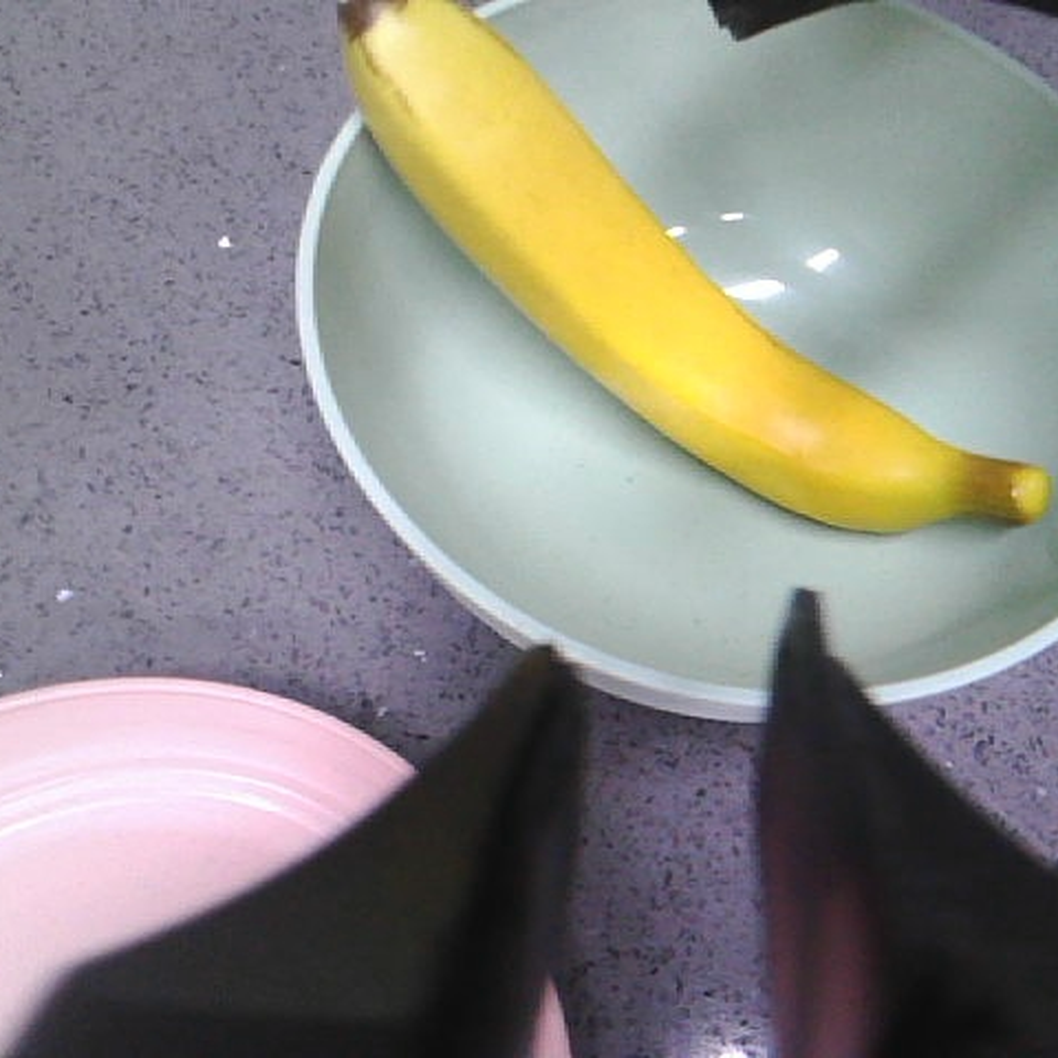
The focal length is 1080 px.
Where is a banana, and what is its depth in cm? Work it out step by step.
Pixel: (466, 122)
Endpoints: (344, 41), (936, 518)
Span in pixels = √((936 − 344)² + (518 − 41)²) = 760 px
Physical span ≈ 17.0 cm
Distance = focal length × physical span ÷ span in pixels = 1080 × 17.0 ÷ 760 = 24.2 cm
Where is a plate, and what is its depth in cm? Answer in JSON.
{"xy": [898, 197], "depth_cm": 30.1}
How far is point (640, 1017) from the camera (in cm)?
25.0
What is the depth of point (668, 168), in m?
0.312
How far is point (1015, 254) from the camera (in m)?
0.280
